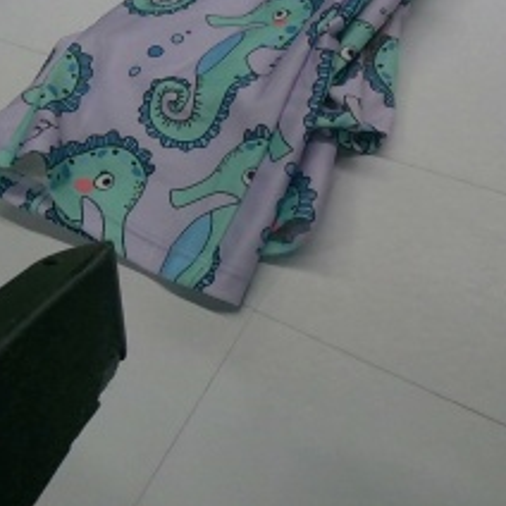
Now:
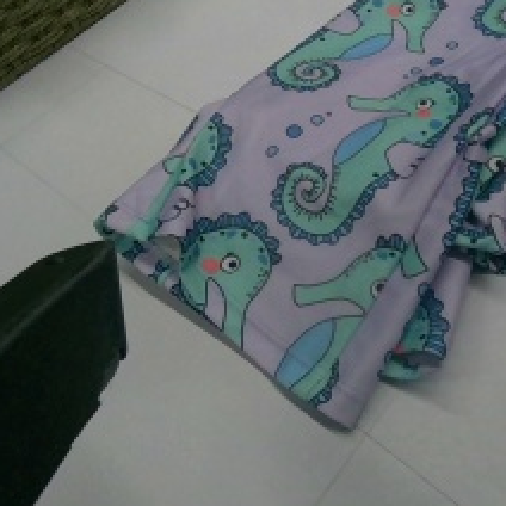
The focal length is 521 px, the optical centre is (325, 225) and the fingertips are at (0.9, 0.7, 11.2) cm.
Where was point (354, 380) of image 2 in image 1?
[235, 260]
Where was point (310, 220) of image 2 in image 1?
[180, 128]
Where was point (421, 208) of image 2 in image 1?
[281, 99]
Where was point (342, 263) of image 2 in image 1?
[214, 162]
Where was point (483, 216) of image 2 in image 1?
[339, 97]
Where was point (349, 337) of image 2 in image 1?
[227, 224]
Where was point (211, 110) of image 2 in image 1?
[68, 42]
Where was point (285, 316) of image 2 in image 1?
[164, 219]
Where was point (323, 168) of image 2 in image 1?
[186, 79]
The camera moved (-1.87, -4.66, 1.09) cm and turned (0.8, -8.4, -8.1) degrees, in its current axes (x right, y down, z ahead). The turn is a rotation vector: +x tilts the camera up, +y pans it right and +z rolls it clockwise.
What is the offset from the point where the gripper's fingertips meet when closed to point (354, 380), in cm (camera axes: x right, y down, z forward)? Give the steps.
Same point in image 1: (235, 260)
Lens distortion: small
Without the rotation = (235, 260) rotated by (-0.8, 8.4, 8.1) degrees = (308, 259)
Disparity in y = 259 - 380 = -121 px
Pixels from centre = 259 - 225 = 34 px
Depth = (focal length × move down - pixels from centre × move ahead) / disparity = (521 × (-4.66) - 34 × 1.09) / (-121) = (-2427.86 - 37.06) / (-121) = -2464.92 / (-121) = 20.4 cm
Right of the camera = (x - centre x) × depth / focal length = (354 - 325) × 20.4 / 521 = 1.1 cm
Down from the camera = (y - centre y) × depth / focal length = (380 - 225) × 20.4 / 521 = 6.1 cm
Offset = (right, down, depth) - fingertips = (1.1, 6.1, 20.4) - (0.9, 0.7, 11.2) = (0.2, 5.4, 9.2) cm
Would the fingertips close on that exact spot? no
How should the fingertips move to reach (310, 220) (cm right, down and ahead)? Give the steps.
Same point in image 1: (180, 128)
Lens distortion: small
Without the rotation = (180, 128) rotated by (-0.8, 8.4, 8.1) degrees = (274, 124)
Disparity in y = 124 - 220 = -96 px
Pixels from centre = 124 - 225 = -101 px
Depth = (focal length × move down - pixels from centre × move ahead) / disparity = (521 × (-4.66) - (-101) × 1.09) / (-96) = (-2427.86 - (-110.09)) / (-96) = -2317.77 / (-96) = 24.1 cm
Right of the camera = (x - centre x) × depth / focal length = (310 - 325) × 24.1 / 521 = -0.7 cm
Down from the camera = (y - centre y) × depth / focal length = (220 - 225) × 24.1 / 521 = -0.2 cm
Offset = (right, down, depth) - fingertips = (-0.7, -0.2, 24.1) - (0.9, 0.7, 11.2) = (-1.6, -0.9, 12.9) cm
Would the fingertips close on that exact spot? no
